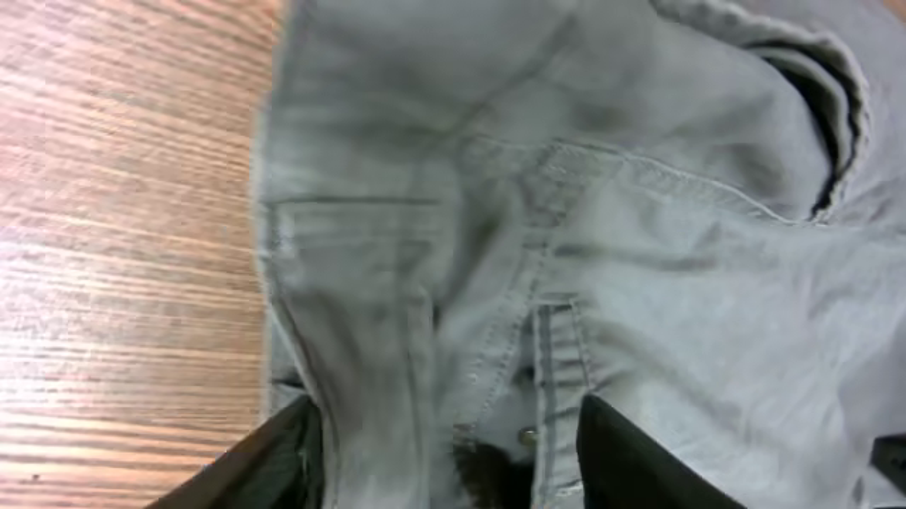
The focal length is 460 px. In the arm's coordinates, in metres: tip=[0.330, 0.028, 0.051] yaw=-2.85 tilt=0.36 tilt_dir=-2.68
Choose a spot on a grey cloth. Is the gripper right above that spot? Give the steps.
Grey cloth: at (581, 185)
Spot straight below the gripper: (379, 280)
Error right in the picture ≈ 0.078 m
Error up in the picture ≈ 0.027 m
Picture right, in the arm's axes = (cos(yaw), sin(yaw)) = (cos(-2.85), sin(-2.85)) = (-0.958, -0.287)
Picture up, in the arm's axes = (-sin(yaw), cos(yaw)) = (0.287, -0.958)
Move = error right · picture right + error up · picture up = 0.078 · (-0.958, -0.287) + 0.027 · (0.287, -0.958) = (-0.067, -0.048) m
Target = tip + move = (0.330, 0.028) + (-0.067, -0.048) = (0.263, -0.020) m
Length of the move = √((-0.067)² + (-0.048)²) = 0.082 m
Lined up (within 0.02 m)? 0.082 ≥ 0.02, so no
